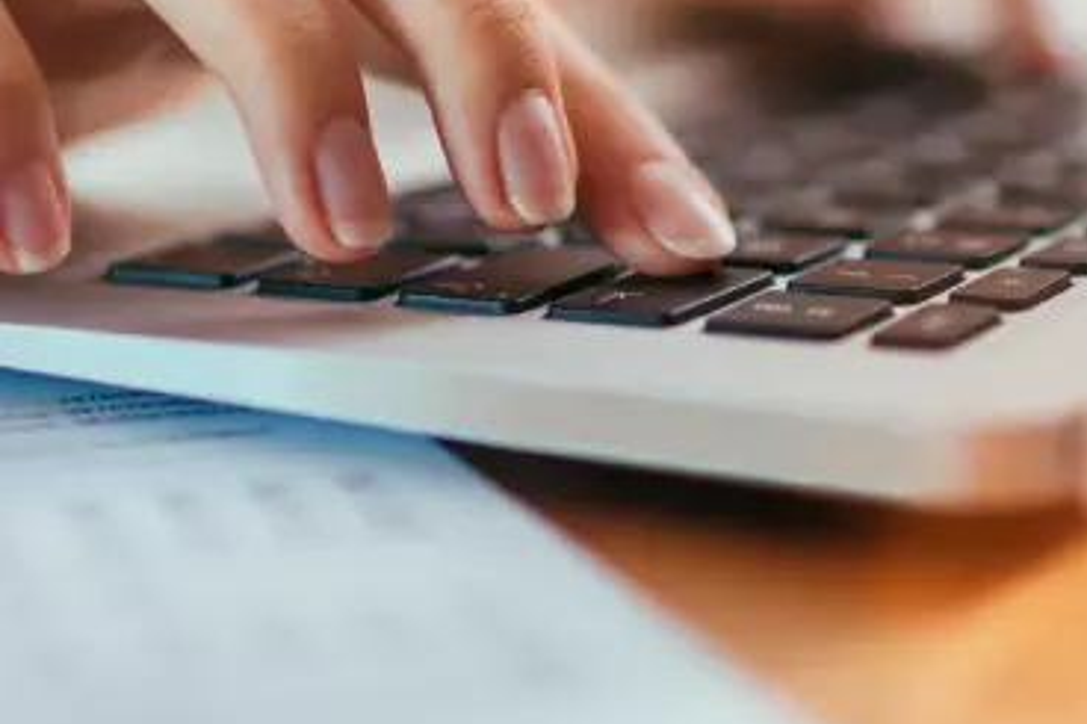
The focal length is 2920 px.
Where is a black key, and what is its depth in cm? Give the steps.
Position in the image: (509, 282)
Edges: (400, 299), (615, 264)
Span in pixels = sqrt((615 - 400)**2 + (299 - 264)**2) = 218 px
Real span ~ 2.1 cm
Distance from the camera = focal length * real span / span in pixels = 2920 * 2.1 / 218 = 28.1 cm
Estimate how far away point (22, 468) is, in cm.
26.0
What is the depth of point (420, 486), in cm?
25.5
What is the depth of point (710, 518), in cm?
24.3
